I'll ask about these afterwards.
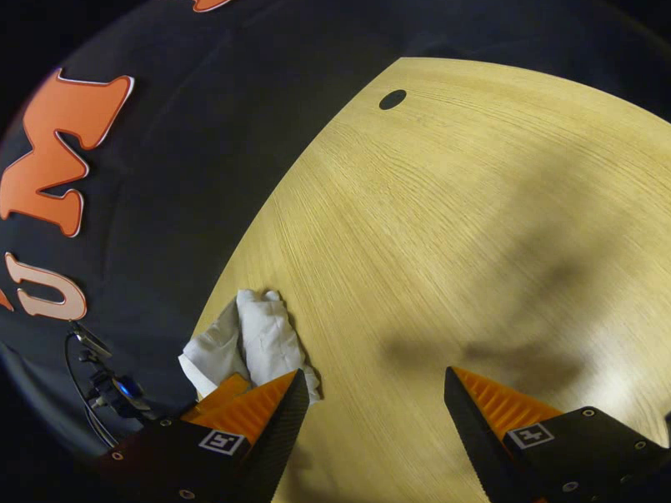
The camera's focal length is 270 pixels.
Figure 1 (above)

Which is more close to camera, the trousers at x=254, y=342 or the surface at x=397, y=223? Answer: The surface at x=397, y=223.
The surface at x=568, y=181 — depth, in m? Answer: 0.146 m.
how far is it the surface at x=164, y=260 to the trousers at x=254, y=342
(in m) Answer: 0.398 m.
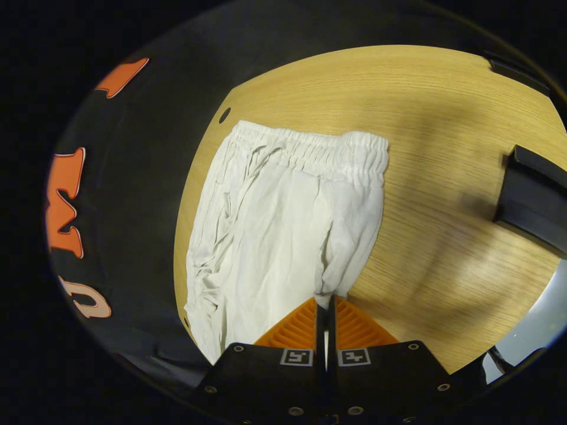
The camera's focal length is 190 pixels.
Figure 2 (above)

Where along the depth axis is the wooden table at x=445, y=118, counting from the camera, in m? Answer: 0.085 m.
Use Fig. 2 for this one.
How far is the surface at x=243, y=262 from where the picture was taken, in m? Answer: 0.207 m.
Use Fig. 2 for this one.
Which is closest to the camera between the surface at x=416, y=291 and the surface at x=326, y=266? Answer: The surface at x=416, y=291.
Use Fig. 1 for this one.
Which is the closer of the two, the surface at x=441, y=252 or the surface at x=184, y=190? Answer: The surface at x=441, y=252.
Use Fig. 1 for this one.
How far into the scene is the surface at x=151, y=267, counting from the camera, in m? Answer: 0.540 m.
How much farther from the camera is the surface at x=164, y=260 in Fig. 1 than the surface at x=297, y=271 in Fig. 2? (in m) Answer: 0.397 m.
